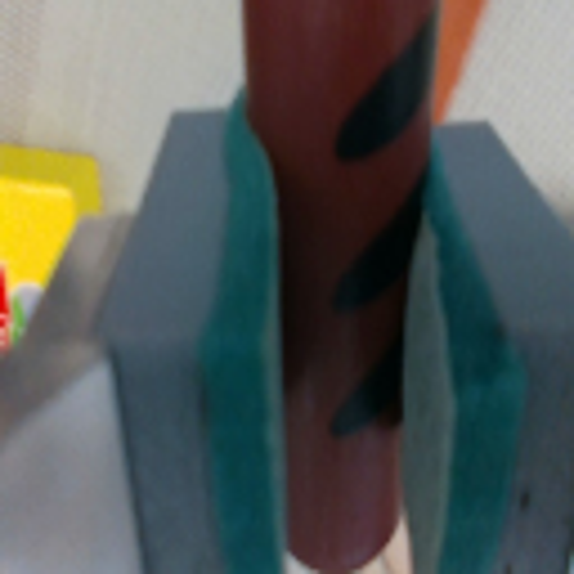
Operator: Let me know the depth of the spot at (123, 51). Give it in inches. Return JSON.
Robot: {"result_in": 6.1}
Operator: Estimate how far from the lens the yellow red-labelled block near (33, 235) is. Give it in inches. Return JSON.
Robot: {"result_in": 6.7}
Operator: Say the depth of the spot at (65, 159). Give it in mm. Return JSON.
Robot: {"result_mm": 162}
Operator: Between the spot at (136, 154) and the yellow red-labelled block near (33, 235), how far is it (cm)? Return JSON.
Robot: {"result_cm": 3.8}
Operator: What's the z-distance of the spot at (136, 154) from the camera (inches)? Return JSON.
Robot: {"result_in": 6.5}
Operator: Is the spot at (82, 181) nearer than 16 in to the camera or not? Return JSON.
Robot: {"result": true}
